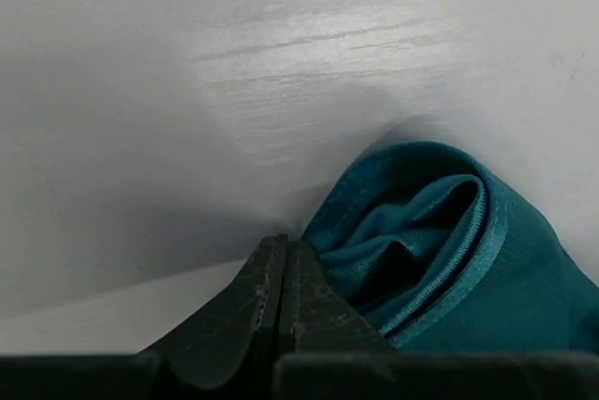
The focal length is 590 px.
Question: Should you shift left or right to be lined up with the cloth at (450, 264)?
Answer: Right, judging by the image.

